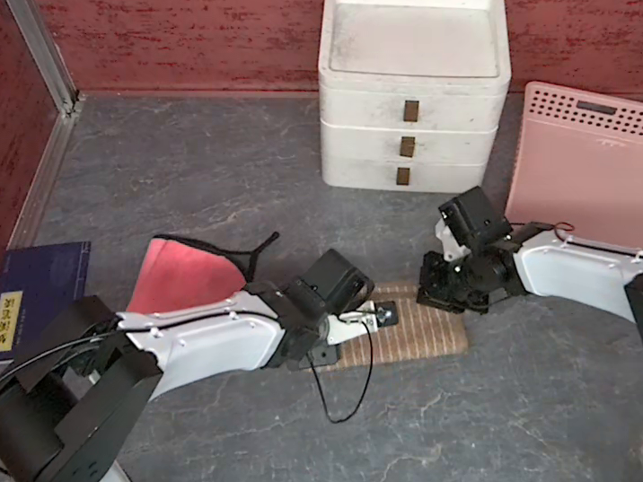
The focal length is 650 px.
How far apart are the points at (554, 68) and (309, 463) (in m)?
0.81
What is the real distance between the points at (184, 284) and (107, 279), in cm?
12.5
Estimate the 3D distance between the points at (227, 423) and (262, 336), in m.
0.31
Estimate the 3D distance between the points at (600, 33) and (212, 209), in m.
0.75
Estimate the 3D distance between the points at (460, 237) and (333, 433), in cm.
30.6
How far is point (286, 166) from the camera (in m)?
1.13
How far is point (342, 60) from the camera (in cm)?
95.1
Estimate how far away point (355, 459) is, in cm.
83.0
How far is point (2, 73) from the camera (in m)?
1.06
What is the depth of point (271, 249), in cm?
102.2
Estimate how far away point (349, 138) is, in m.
1.00
